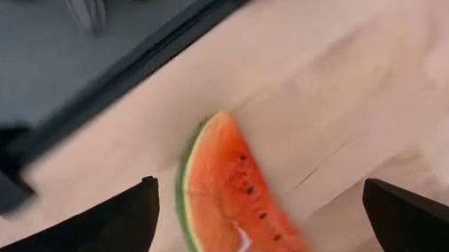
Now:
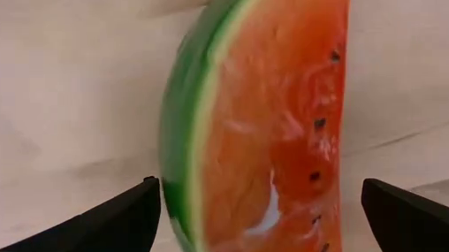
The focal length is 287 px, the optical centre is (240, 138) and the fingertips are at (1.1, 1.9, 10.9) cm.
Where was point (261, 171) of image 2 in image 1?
[228, 223]
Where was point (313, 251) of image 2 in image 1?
out of view
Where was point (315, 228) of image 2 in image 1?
[278, 243]
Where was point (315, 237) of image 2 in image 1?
[281, 248]
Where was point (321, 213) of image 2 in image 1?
[277, 233]
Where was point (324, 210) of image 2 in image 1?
[278, 230]
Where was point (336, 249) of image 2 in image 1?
out of view
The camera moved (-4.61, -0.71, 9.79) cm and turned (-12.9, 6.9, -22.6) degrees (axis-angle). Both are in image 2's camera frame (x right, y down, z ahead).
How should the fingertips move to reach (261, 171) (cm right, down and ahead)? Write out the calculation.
Same point in image 1: (228, 223)
Lens distortion: small
With the camera's turn undone = (228, 223) rotated by (12.9, -6.9, 22.6) degrees = (176, 141)
Shift in x = 176 − 261 = -85 px
Pixels from centre = 176 − 240 = -64 px
Depth = (focal length × move right − pixels from centre × move ahead) ÷ shift = (287 × (-4.61) − (-64) × 9.79) ÷ (-85) = (-1323.07 − (-626.56)) ÷ (-85) = -696.51 ÷ (-85) = 8.2 cm
Right of the camera = (x − centre x) × depth ÷ focal length = (261 − 240) × 8.2 ÷ 287 = 0.6 cm
Down from the camera = (y − centre y) × depth ÷ focal length = (171 − 138) × 8.2 ÷ 287 = 0.9 cm
From the fingertips = (right, down, depth) − fingertips = (0.6, 0.9, 8.2) − (1.1, 1.9, 10.9) = (-0.5, -1.0, -2.7) cm
If I closed now, would that point be between the fingertips? no
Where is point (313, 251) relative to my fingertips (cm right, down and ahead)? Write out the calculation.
Same point in image 1: out of view, so can't triangulate
Depth by eye ≈ 10.0 cm
Right of the camera = (x − centre x) × depth ÷ focal length = (313 − 240) × 10.0 ÷ 287 = 2.5 cm
Down from the camera = (y − centre y) × depth ÷ focal length = (251 − 138) × 10.0 ÷ 287 = 3.9 cm
From the fingertips = (right, down, depth) − fingertips = (2.5, 3.9, 10.0) − (1.1, 1.9, 10.9) = (1.4, 2.0, -0.9) cm
If I closed now, would that point be between the fingertips? maybe
